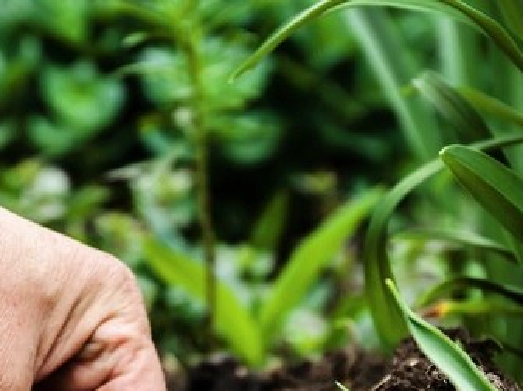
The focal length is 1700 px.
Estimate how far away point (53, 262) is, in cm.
54.5
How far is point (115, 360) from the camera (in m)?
0.57
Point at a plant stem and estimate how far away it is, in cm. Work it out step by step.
Location: (200, 157)
Endpoints: (191, 8), (213, 340)
Size in the image = sqrt((213 - 191)^2 + (340 - 8)^2) = 333 px
Real size: about 14.0 cm
Depth = focal length * real size / size in the image = 1700 * 14.0 / 333 = 71.5 cm
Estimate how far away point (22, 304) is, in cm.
53.4
